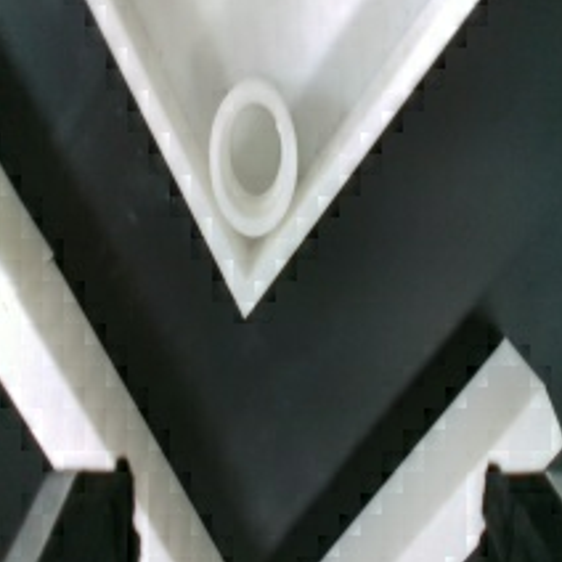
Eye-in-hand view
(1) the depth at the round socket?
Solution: I'd estimate 18.2 centimeters.
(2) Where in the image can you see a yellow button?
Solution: I can't tell, because I don't see any yellow button.
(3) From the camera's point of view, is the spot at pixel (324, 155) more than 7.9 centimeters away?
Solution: Yes
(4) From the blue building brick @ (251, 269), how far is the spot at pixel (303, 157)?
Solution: The camera can't see the blue building brick from here.
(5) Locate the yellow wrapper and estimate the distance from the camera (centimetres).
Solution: There isn't a yellow wrapper in this view.
